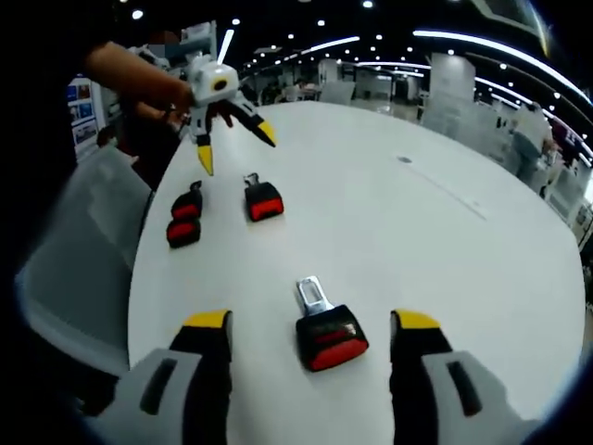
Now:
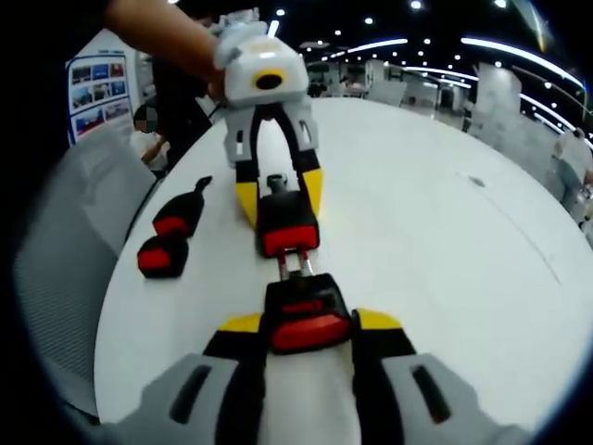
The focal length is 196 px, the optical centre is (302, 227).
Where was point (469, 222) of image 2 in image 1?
[390, 186]
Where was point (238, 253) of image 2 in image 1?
[235, 221]
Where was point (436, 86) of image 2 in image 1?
[390, 78]
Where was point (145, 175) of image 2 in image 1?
[142, 187]
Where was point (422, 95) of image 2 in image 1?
[376, 88]
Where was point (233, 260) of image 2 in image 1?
[232, 225]
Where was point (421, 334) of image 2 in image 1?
[351, 244]
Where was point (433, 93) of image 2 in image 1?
[387, 85]
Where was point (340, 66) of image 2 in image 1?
[293, 68]
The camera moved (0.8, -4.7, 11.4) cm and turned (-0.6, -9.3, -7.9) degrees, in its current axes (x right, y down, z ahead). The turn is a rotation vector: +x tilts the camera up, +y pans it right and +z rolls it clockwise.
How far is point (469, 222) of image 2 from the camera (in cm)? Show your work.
Same point in image 1: (390, 186)
Lens distortion: too large to triangulate
Estimated depth ≈ 18.1 cm
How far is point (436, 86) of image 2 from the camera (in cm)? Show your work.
Same point in image 1: (390, 78)
Lens distortion: too large to triangulate
Estimated depth ≈ 338.0 cm
